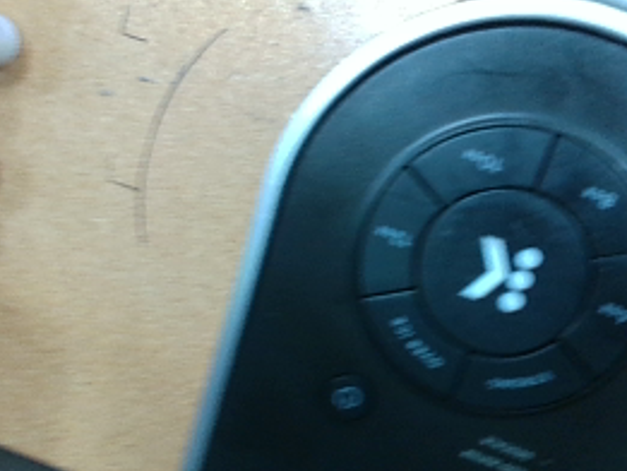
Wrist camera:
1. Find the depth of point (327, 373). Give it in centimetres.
18.0 cm
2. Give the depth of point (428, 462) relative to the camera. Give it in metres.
0.179 m
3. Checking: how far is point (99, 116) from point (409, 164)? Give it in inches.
15.6 in
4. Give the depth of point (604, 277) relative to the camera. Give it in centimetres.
16.0 cm
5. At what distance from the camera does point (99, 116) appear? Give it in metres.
0.518 m
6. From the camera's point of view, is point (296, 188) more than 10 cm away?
Yes
